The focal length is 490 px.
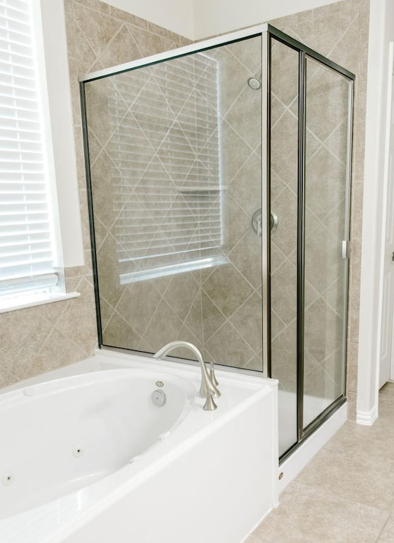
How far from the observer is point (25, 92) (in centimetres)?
220

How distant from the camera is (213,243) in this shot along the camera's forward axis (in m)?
2.32

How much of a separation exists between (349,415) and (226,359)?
1038 mm

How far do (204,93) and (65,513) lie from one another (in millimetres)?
1782

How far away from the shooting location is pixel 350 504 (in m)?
2.04

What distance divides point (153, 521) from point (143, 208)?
147cm

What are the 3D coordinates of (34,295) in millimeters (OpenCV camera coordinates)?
(-770, 113, 2291)

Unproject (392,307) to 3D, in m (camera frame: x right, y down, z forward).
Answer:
(1.30, 0.24, 3.24)

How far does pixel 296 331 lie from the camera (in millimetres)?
2251

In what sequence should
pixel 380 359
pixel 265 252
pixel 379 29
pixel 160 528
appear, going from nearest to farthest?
pixel 160 528
pixel 265 252
pixel 379 29
pixel 380 359

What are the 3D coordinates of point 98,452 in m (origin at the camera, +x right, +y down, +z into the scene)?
(-0.43, 0.80, 2.12)

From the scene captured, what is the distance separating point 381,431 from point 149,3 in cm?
270

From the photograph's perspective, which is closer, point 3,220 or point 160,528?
point 160,528

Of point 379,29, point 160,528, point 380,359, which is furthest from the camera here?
point 380,359

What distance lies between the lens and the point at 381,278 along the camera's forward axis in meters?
2.72

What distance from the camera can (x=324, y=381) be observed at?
2580 mm

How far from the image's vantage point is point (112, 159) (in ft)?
7.86

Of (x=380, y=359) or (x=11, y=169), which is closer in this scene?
(x=11, y=169)

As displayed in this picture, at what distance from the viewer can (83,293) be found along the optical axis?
2425 mm

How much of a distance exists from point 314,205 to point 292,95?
529 mm

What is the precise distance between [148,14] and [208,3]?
0.46 m

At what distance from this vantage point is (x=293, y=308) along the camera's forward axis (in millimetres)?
2224

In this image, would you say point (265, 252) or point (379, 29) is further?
point (379, 29)
